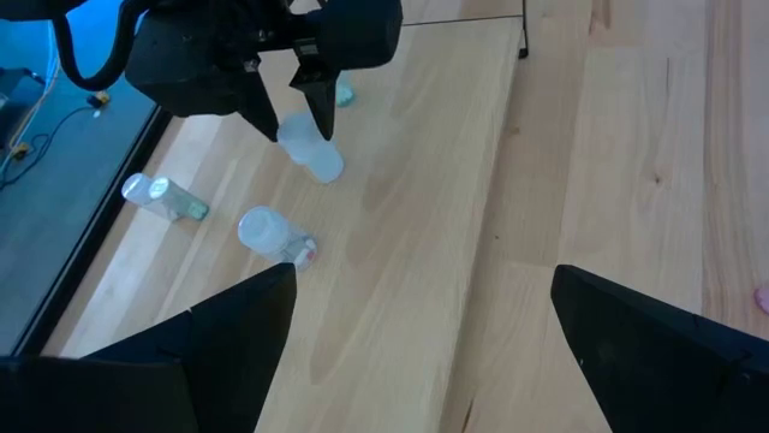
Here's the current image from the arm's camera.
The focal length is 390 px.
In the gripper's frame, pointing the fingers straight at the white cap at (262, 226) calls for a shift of 101 mm left and 44 mm down.
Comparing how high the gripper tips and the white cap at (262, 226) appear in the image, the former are lower.
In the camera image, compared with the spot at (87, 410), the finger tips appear higher.
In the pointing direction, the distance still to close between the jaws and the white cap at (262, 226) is 164 mm.
